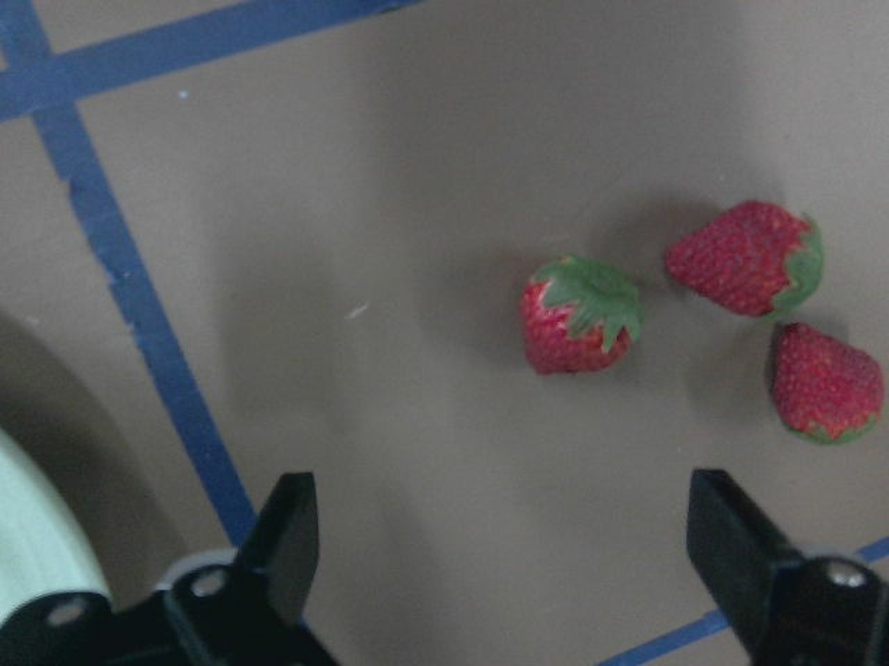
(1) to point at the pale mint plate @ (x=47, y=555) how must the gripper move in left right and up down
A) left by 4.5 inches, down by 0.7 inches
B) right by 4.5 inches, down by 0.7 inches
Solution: A) left by 4.5 inches, down by 0.7 inches
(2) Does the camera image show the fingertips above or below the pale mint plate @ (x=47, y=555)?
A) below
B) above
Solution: B) above
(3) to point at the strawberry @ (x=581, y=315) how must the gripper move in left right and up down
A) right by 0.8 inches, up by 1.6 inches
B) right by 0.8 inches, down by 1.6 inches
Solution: A) right by 0.8 inches, up by 1.6 inches
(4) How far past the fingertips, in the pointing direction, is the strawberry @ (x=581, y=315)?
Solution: 0.4 inches
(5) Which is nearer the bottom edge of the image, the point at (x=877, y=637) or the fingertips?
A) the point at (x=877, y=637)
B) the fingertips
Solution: A) the point at (x=877, y=637)
